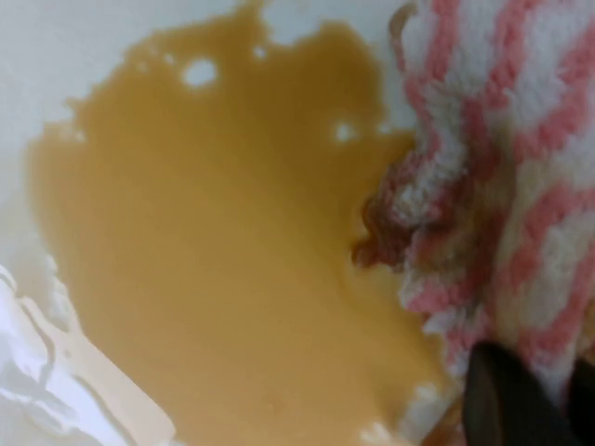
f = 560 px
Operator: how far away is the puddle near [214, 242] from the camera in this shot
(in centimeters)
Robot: That's 14.0 centimeters.
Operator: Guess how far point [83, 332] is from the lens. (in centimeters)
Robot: Looks like 15.5 centimeters.
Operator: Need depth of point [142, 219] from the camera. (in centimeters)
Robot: Roughly 14.4 centimeters.
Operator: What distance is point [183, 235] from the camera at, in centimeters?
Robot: 14.2 centimeters or so.
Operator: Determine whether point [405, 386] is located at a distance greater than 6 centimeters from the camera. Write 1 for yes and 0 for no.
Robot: 1
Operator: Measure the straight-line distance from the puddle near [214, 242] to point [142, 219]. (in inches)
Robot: Just about 0.8 inches.
